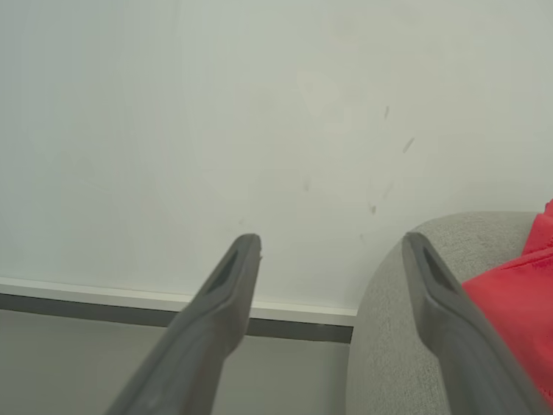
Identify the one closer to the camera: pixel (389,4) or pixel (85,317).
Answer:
pixel (389,4)
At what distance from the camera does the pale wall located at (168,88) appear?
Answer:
45.1 centimeters
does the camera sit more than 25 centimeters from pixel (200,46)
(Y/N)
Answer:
Y
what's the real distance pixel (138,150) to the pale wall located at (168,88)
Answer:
9.2 centimeters
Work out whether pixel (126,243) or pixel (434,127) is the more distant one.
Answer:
pixel (126,243)
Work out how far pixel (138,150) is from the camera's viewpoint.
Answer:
49.3 centimeters
